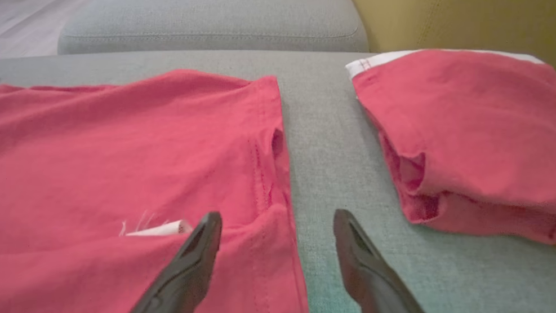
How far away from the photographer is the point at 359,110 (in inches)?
8.86

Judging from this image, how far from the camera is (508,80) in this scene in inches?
7.34

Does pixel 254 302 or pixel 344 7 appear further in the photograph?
pixel 344 7

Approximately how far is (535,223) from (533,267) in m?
0.02

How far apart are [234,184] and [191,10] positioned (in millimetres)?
430

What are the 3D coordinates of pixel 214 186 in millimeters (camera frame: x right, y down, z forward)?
(-35, 17, 153)

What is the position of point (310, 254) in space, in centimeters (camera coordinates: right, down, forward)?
(1.6, 4.8, 13.2)

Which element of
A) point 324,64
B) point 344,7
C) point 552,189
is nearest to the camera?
point 552,189

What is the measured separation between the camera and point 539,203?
0.12 meters

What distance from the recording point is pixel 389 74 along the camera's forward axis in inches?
8.46

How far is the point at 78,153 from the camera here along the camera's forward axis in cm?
17.3

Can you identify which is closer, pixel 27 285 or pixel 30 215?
pixel 27 285

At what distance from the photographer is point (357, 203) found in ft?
0.51

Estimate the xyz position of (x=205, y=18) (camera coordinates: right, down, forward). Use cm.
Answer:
(-11.6, -21.8, 47.2)

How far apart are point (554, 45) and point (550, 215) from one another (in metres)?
0.45

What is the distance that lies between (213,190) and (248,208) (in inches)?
0.91

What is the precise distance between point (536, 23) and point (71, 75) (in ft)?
1.92

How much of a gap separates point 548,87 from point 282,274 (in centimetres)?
21.9

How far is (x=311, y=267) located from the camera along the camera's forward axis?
0.418ft

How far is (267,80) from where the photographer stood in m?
0.22

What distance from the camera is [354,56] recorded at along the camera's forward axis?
0.34 metres

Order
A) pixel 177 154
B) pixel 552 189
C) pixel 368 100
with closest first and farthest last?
pixel 552 189 → pixel 177 154 → pixel 368 100

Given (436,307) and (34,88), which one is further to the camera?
(34,88)
